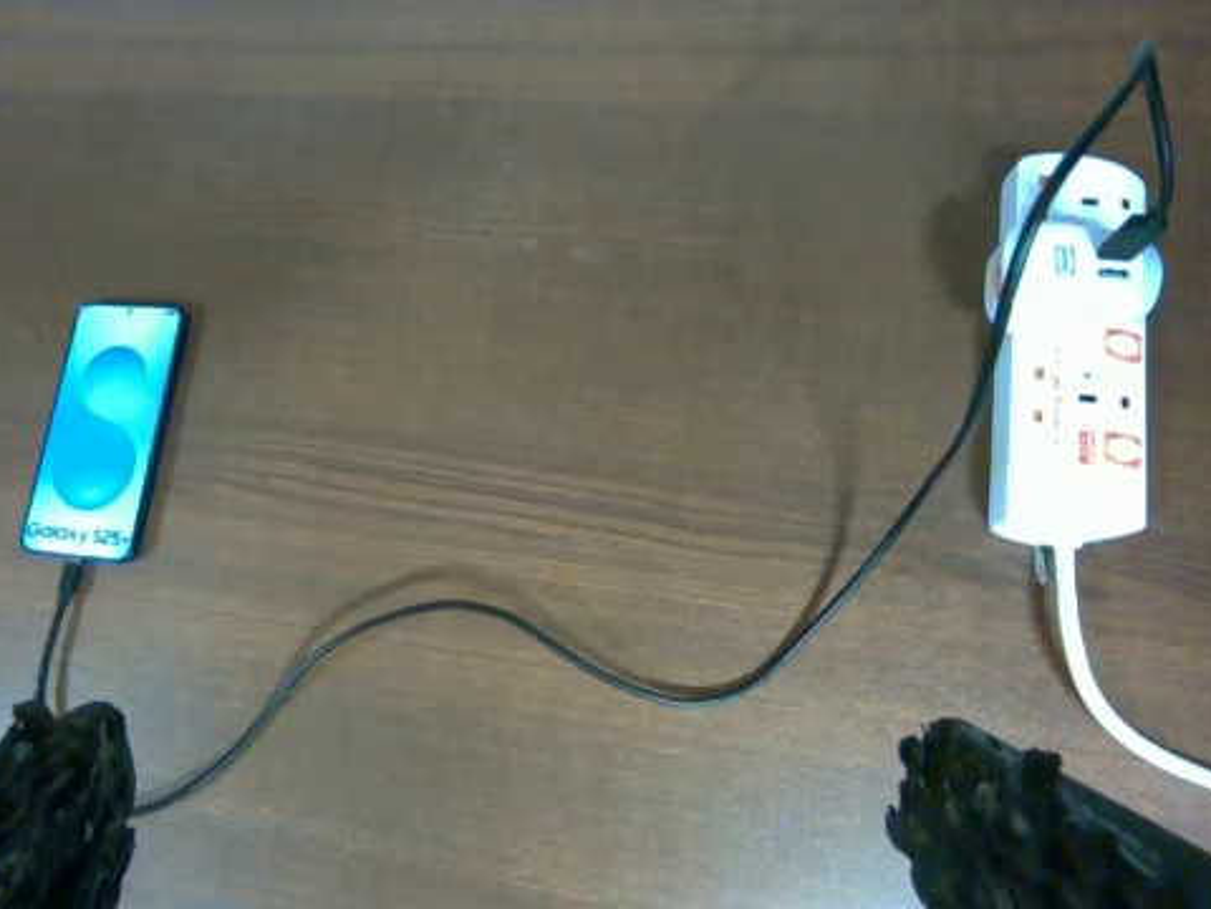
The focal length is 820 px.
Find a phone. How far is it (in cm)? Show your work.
Position in the image: (119, 374)
Edge pixels: (76, 557), (135, 304)
Size in the image = sqrt((135 - 76)^2 + (557 - 304)^2) = 260 px
Real size ≈ 15.8 cm
Depth = focal length * real size / size in the image = 820 * 15.8 / 260 = 49.8 cm
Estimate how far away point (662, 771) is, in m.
0.410
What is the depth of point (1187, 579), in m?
0.399
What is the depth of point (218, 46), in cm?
56.4
